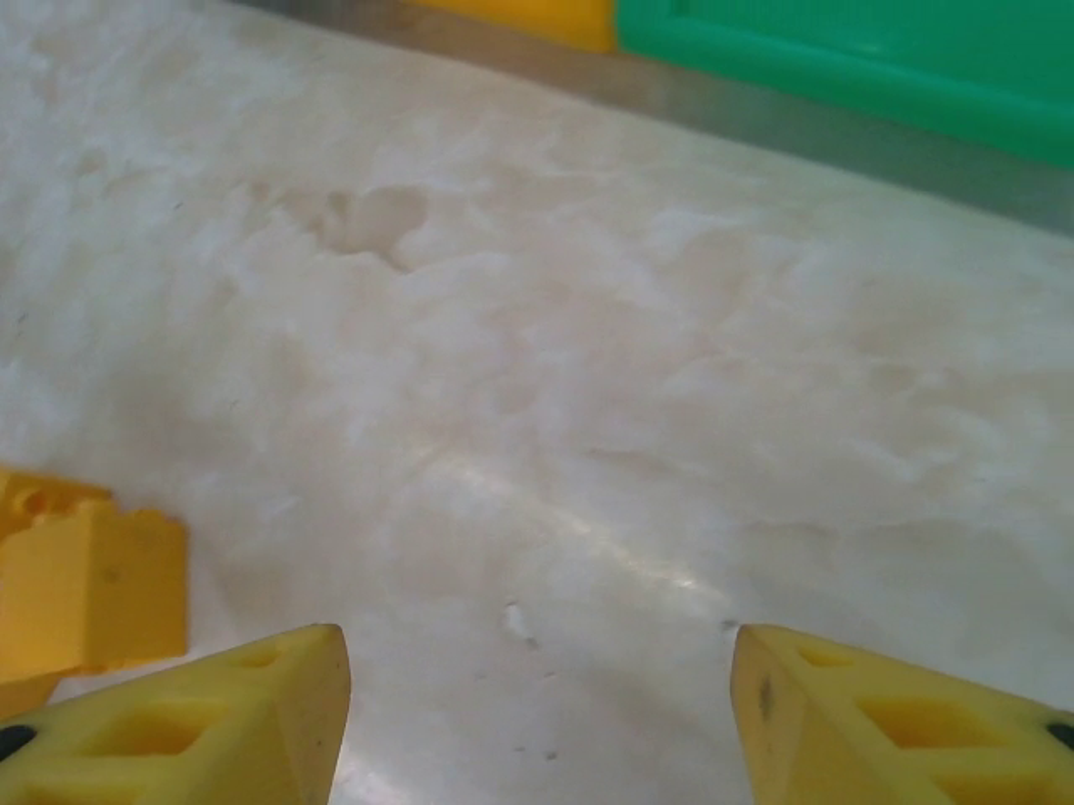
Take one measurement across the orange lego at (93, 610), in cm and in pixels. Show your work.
Physical span ~ 4.3 cm
Edges: (93, 502), (93, 673)
Apparent span = 673 - 502 = 171 px
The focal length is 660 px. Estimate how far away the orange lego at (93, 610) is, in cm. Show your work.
Distance from the camera = focal length * physical span / apparent span = 660 * 4.3 / 171 = 16.6 cm
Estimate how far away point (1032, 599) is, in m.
0.125
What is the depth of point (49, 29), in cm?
30.5
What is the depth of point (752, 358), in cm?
15.6
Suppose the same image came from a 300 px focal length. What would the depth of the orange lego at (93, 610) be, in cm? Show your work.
Distance from the camera = focal length * physical span / apparent span = 300 * 4.3 / 171 = 7.5 cm
